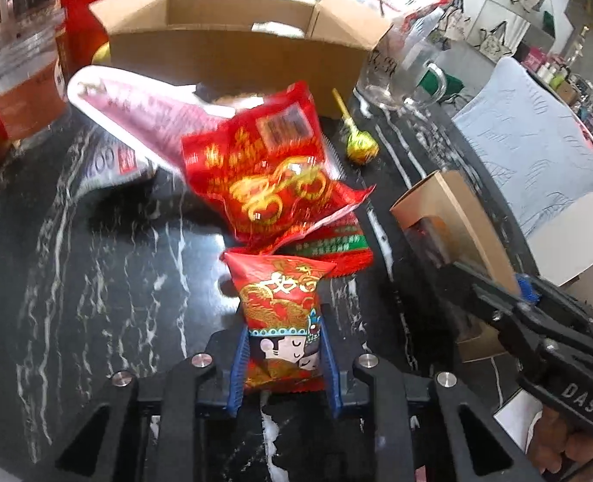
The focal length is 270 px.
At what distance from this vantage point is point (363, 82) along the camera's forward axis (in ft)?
0.971

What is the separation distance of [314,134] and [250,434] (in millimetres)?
173

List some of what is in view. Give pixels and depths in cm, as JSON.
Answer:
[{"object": "black marble table", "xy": [88, 259], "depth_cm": 12.8}, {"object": "small red snack packet", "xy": [280, 320], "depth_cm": 9.8}, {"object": "larger red bag", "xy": [265, 173], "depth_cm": 15.2}]

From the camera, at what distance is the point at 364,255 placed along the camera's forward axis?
170mm

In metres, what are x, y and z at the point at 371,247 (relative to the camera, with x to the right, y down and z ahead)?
(0.054, 0.004, 0.185)

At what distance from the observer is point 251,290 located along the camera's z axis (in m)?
0.099

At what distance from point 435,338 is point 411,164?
0.579ft

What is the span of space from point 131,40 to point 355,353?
0.259 m

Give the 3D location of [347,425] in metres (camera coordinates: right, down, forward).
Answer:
(0.030, 0.102, 0.120)

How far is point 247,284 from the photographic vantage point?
0.100 metres

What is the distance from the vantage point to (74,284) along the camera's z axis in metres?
0.118

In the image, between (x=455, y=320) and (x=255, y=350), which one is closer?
(x=255, y=350)

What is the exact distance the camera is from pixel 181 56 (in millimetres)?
166

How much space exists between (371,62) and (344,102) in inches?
3.69

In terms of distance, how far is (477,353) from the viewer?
0.116 metres

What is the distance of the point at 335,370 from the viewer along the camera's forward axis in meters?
0.078

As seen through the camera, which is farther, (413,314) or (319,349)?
(413,314)

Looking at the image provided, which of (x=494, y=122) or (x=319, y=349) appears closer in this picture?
(x=319, y=349)
